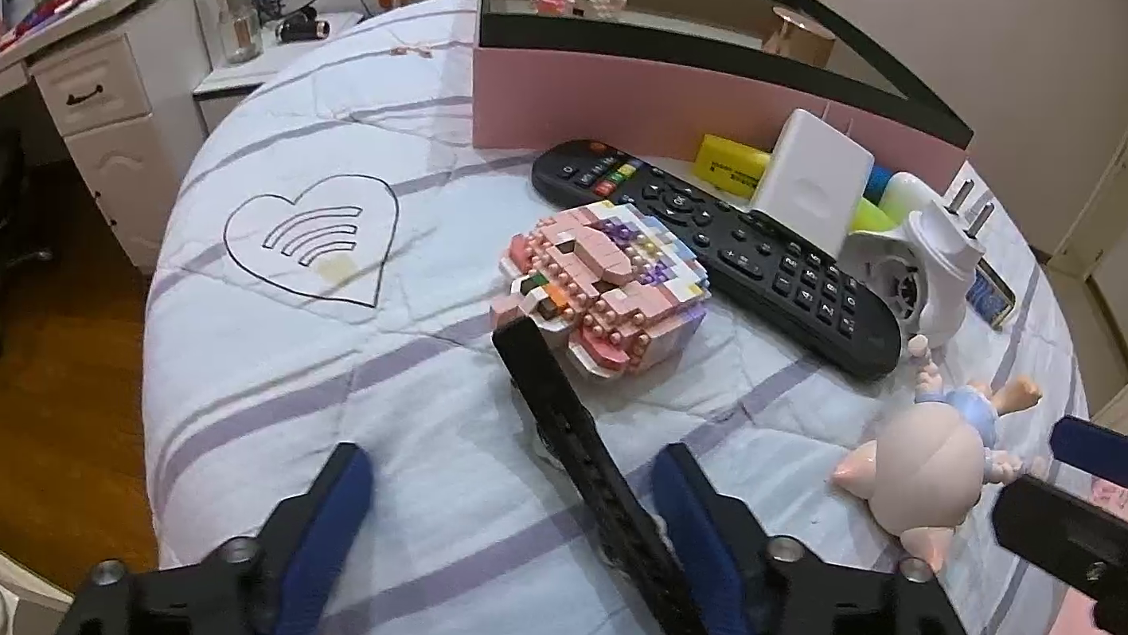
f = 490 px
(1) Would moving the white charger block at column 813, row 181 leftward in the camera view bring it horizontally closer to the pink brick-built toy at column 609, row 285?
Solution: Yes.
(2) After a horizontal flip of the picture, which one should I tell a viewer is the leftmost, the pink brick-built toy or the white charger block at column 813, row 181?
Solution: The white charger block.
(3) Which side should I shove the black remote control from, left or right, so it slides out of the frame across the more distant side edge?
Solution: Right.
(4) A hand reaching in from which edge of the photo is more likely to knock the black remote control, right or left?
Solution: Right.
